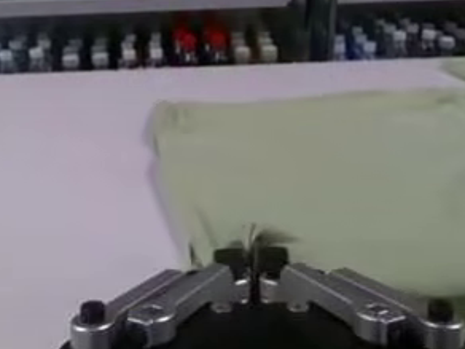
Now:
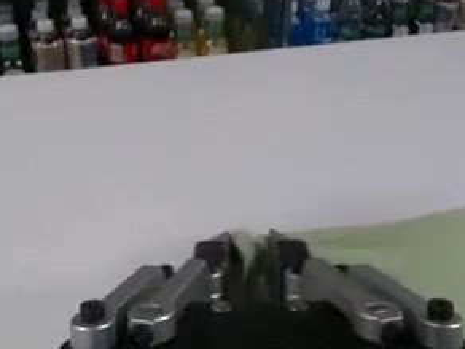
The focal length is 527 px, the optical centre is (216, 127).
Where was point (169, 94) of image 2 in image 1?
[158, 84]
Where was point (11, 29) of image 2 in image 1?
[104, 56]
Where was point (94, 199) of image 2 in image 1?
[90, 128]
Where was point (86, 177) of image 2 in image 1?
[91, 118]
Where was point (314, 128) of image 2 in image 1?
[237, 105]
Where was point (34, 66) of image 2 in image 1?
hidden
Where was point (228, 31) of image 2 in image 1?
hidden
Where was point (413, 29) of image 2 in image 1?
hidden
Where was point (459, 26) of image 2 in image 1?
out of view
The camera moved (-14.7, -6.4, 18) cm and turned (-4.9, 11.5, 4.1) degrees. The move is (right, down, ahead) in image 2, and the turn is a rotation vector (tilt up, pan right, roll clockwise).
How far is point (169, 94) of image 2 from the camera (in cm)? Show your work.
In image 1: (158, 84)
Lens distortion: small
Corrected for the turn = (158, 84) rotated by (4.9, -11.5, -4.1) degrees = (41, 44)
Parallax in x = 41 - 169 = -128 px
Pixels from centre = 41 - 216 = -175 px
Depth = (focal length * move right - pixels from centre * move ahead) / parallax = (527 * (-14.7) - (-175) * 18) / (-128) = (-7746.9 - (-3150)) / (-128) = -4596.9 / (-128) = 35.9 cm
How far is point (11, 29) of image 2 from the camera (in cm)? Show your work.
In image 1: (104, 56)
Lens distortion: small
Corrected for the turn = (104, 56) rotated by (4.9, -11.5, -4.1) degrees = (-23, 16)
Parallax in x = -23 - 11 = -34 px
Pixels from centre = -23 - 216 = -239 px
Depth = (focal length * move right - pixels from centre * move ahead) / parallax = (527 * (-14.7) - (-239) * 18) / (-34) = (-7746.9 - (-4302)) / (-34) = -3444.9 / (-34) = 101.3 cm
